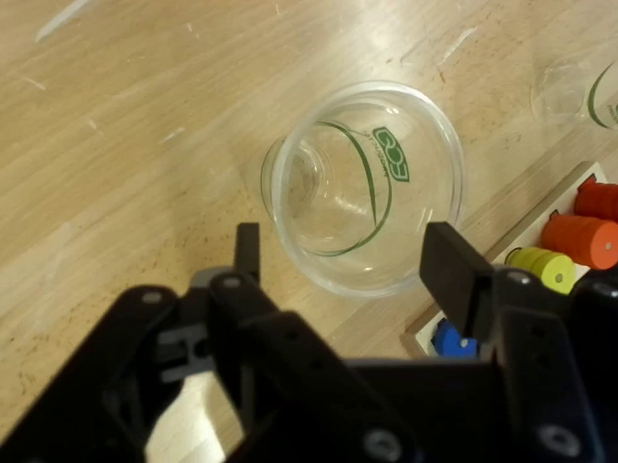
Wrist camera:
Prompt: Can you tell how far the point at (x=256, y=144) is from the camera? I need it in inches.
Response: About 11.4 in.

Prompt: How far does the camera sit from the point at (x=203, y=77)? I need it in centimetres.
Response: Maybe 27.4 cm.

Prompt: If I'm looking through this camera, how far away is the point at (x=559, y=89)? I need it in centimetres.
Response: Around 37.5 cm.

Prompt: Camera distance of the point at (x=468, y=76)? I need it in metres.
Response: The camera is 0.343 m from the point at (x=468, y=76).

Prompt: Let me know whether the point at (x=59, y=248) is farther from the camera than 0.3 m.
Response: no

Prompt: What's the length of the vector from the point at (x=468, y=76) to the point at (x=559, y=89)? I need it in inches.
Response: About 3.3 in.

